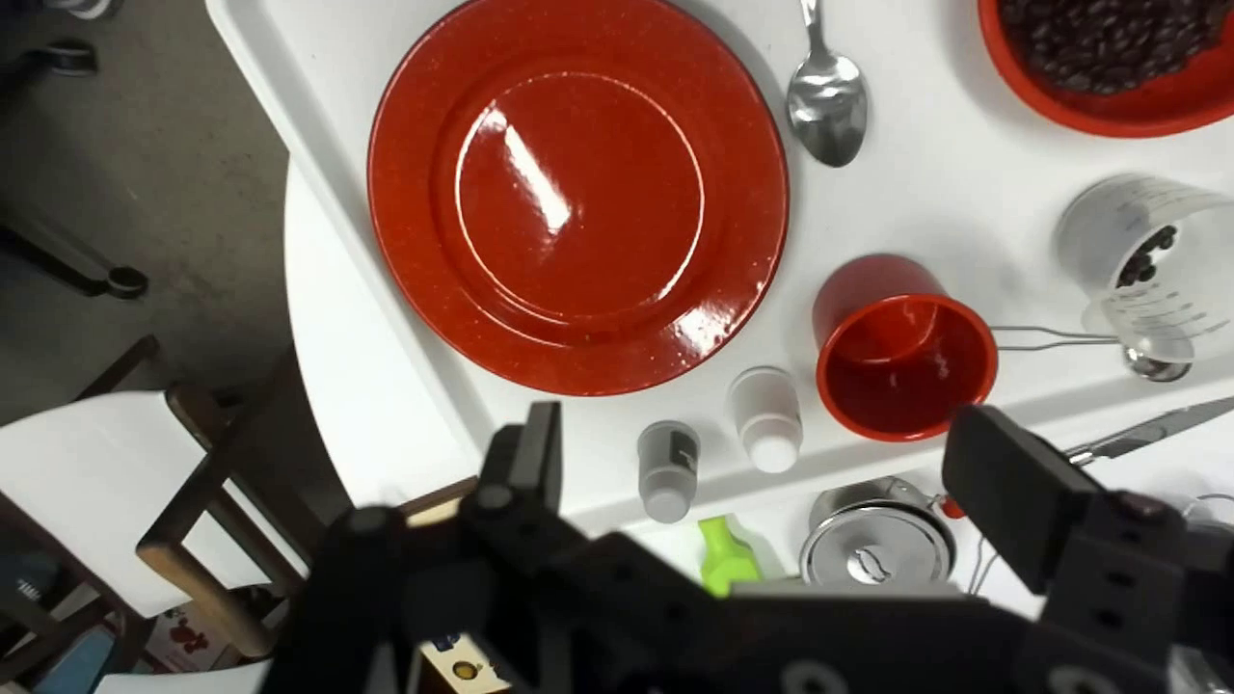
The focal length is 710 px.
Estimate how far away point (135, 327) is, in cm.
154.2
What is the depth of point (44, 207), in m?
1.446
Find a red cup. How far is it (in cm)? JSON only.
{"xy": [906, 340], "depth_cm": 45.0}
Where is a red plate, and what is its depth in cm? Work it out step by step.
Position in the image: (580, 176)
Edges: (369, 197), (787, 197)
Size in pixels = 787 - 369 = 418 px
Real size ≈ 25.9 cm
Depth = focal length * real size / size in pixels = 710 * 25.9 / 418 = 44.0 cm
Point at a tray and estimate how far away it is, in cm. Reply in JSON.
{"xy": [961, 181], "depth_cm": 40.6}
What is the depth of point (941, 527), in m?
0.469
